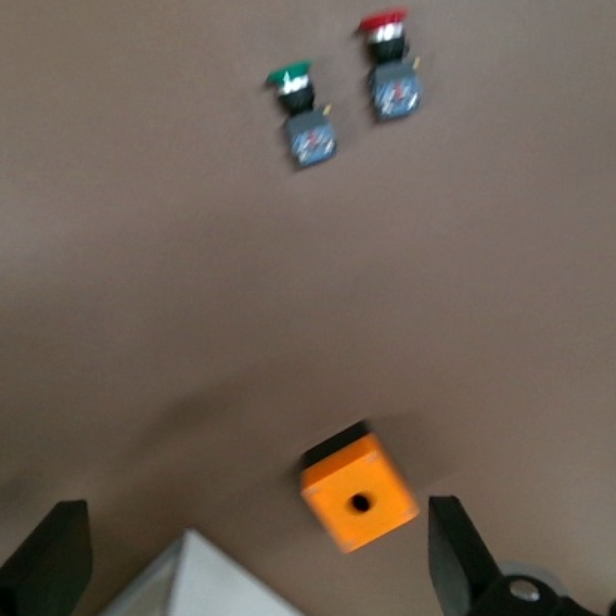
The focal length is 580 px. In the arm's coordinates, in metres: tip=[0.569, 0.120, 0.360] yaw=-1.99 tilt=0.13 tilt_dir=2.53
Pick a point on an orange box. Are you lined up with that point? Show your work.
Orange box: pixel (356, 490)
Where the gripper would land: (291, 267)
Gap right in the image ≈ 0.055 m
Gap up in the image ≈ -0.188 m
Image right, in the arm's axes = (cos(yaw), sin(yaw)) = (cos(-1.99), sin(-1.99)) = (-0.407, -0.913)
Image up, in the arm's axes = (-sin(yaw), cos(yaw)) = (0.913, -0.407)
Move = gap right × image right + gap up × image up = 0.055 × (-0.407, -0.913) + (-0.188) × (0.913, -0.407) = (-0.194, 0.026) m
Goal = tip + move = (0.569, 0.120) + (-0.194, 0.026) = (0.375, 0.146) m
Length of the move = √((-0.194)² + 0.026²) = 0.196 m
Lined up (within 0.02 m)? 0.196 ≥ 0.02, so no
